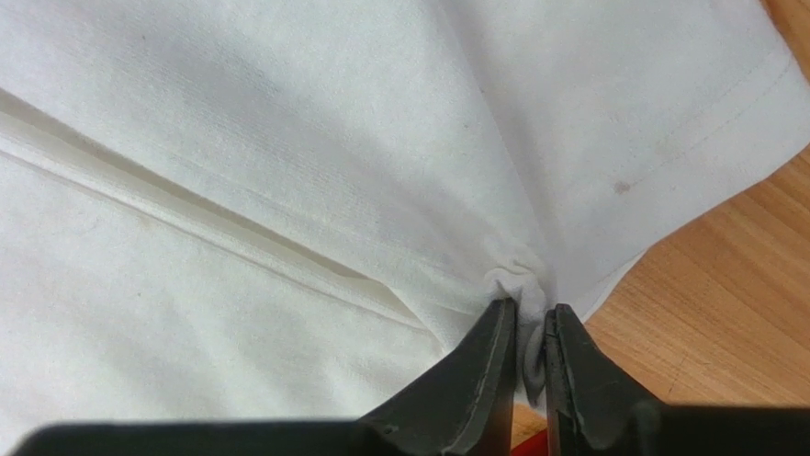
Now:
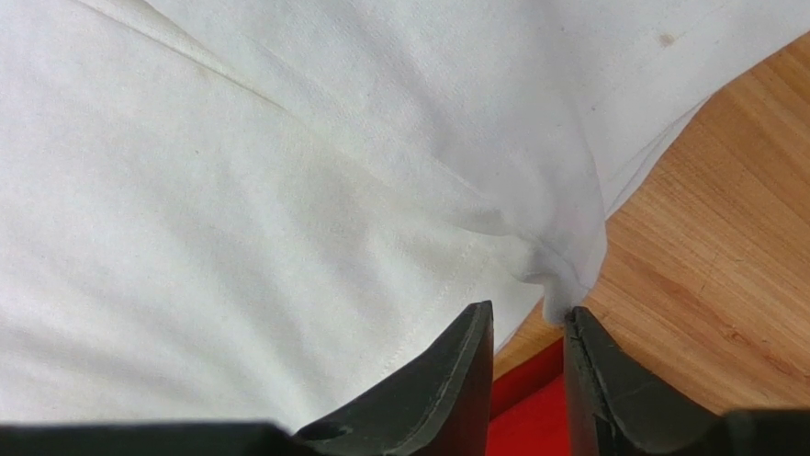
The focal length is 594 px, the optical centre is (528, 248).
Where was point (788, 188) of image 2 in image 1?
[756, 295]
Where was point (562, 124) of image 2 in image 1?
[520, 248]
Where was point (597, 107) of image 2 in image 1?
[556, 229]
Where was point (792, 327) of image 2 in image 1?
hidden
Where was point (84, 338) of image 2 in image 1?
out of view
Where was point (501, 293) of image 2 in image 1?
hidden
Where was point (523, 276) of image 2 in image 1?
hidden
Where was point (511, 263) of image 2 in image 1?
hidden
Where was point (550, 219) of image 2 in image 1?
hidden
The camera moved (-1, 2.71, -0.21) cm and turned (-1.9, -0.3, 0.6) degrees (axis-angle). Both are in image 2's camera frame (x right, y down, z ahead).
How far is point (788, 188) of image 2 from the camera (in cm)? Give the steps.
In image 1: (756, 295)
Lens distortion: small
Without the rotation = (756, 295) rotated by (1.9, 0.3, -0.6) degrees = (759, 273)
Parallax in y = 273 - 188 = 85 px
Pixels from centre = 273 - 248 = 25 px
Depth = (focal length * move down - pixels from centre * move ahead) / parallax = (594 * 2.71 - 25 * (-0.21)) / 85 = (1609.74 - (-5.25)) / 85 = 1614.99 / 85 = 19.0 cm
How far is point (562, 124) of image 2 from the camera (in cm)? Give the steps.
In image 1: (520, 248)
Lens distortion: small
Without the rotation = (520, 248) rotated by (1.9, 0.3, -0.6) degrees = (523, 228)
Parallax in y = 228 - 124 = 104 px
Pixels from centre = 228 - 248 = -20 px
Depth = (focal length * move down - pixels from centre * move ahead) / parallax = (594 * 2.71 - (-20) * (-0.21)) / 104 = (1609.74 - 4.2) / 104 = 1605.54 / 104 = 15.4 cm
